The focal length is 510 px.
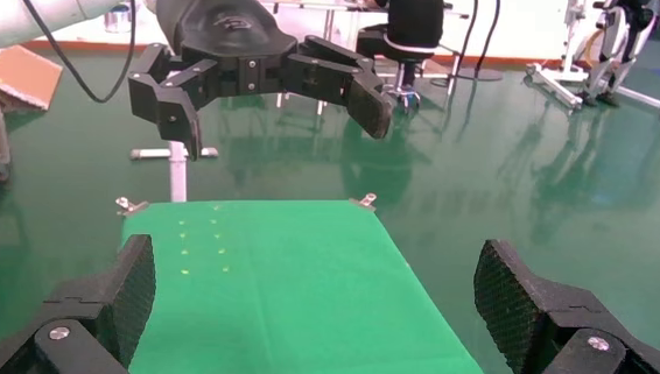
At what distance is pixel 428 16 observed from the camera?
10.979ft

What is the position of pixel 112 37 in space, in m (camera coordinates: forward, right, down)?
(4.015, -1.744, -1.194)

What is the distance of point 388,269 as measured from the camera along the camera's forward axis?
3.335 feet

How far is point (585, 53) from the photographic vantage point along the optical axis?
14.755 feet

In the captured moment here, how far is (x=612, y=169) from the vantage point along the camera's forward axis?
10.400ft

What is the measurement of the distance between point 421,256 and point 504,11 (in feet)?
10.128

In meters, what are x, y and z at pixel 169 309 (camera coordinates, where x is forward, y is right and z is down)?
(0.859, -0.282, 0.215)

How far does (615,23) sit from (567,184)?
1.591 m

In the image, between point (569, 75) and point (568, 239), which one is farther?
point (569, 75)

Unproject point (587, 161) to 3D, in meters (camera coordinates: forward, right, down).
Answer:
(3.233, 1.550, -0.148)

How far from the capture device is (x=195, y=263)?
979mm

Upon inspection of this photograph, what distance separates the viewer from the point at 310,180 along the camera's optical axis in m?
2.779

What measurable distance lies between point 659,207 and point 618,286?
857 millimetres

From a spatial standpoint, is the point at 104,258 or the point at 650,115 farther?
the point at 650,115

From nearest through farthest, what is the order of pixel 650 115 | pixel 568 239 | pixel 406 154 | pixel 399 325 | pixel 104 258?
pixel 399 325 < pixel 104 258 < pixel 568 239 < pixel 406 154 < pixel 650 115

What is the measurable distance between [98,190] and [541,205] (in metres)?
2.211

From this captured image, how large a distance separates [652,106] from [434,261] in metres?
2.978

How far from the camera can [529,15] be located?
4.582 meters

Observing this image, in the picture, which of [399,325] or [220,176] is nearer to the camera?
[399,325]

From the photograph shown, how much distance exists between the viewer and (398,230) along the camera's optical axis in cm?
241.8

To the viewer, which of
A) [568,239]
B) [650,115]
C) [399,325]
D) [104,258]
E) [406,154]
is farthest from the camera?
[650,115]

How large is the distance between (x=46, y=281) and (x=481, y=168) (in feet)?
7.703

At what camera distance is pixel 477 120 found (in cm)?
370.5
